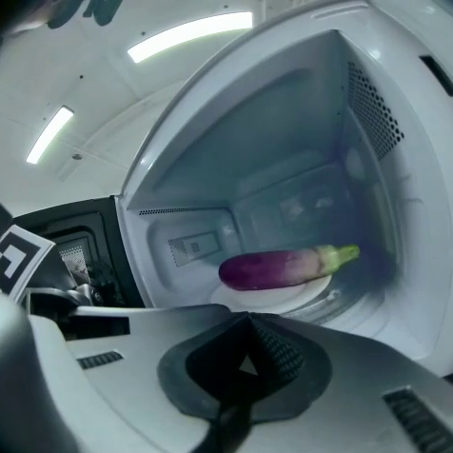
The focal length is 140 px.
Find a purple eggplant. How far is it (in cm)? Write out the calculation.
Location: (273, 269)
Endpoints: (288, 250), (291, 286)
Size in the image = √((291 − 288)² + (286 − 250)²) = 36 px
Real size ≈ 3.9 cm
Distance from the camera = focal length × real size / size in the image = 140 × 3.9 / 36 = 15.2 cm
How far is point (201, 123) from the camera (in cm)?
8.5
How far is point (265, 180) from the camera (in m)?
0.29
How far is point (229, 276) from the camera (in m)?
0.18
